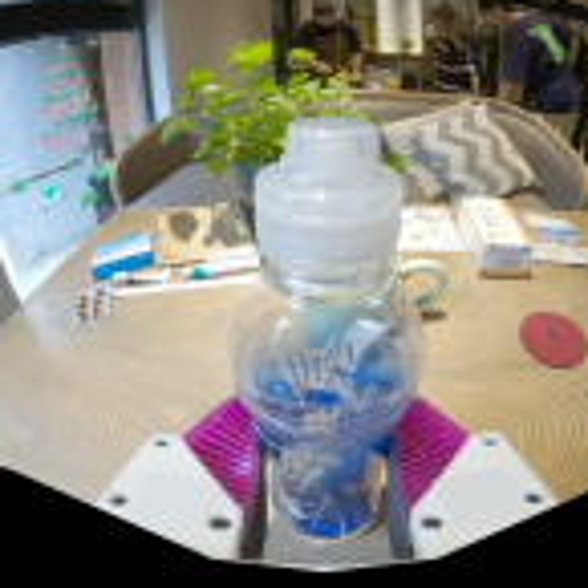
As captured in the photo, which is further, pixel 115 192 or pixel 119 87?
pixel 119 87

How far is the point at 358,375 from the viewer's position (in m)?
0.087

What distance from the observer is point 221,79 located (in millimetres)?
2110

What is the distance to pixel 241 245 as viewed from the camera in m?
0.522

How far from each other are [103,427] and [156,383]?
7.5 centimetres

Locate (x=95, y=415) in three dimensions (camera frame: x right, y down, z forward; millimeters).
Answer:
(-195, 124, 291)

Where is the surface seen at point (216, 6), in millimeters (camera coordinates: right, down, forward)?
(-599, -1946, 1797)

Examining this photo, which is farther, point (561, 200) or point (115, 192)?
point (115, 192)

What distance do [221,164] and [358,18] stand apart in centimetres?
589.2

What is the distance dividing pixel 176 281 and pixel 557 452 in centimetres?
48.1

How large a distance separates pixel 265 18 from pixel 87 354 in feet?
11.707

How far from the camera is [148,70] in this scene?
4.915 feet

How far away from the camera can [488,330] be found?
1.123 ft

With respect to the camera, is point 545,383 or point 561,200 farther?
point 561,200

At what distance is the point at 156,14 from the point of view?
1.301 m

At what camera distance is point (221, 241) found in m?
0.531

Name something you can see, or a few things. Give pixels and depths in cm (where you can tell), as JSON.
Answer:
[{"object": "clear water bottle", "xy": [330, 326]}, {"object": "round bench", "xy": [156, 366], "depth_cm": 34.5}]

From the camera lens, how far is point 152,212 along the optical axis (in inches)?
27.07
